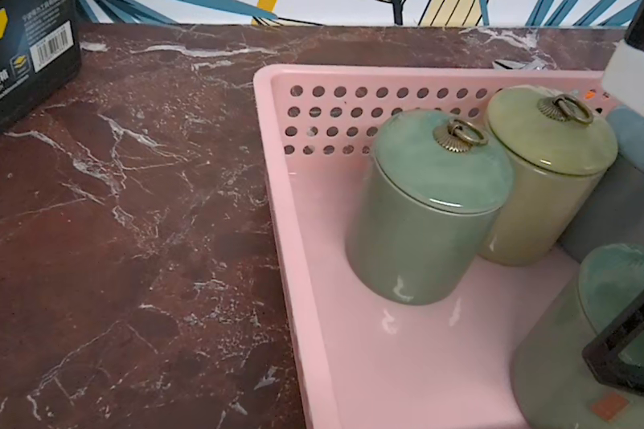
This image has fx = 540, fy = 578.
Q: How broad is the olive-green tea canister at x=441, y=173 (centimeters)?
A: I'd say 7.0 cm.
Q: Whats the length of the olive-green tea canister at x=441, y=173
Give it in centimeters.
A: About 10.9 cm.
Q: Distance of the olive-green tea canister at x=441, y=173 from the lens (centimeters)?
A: 28.5 cm.
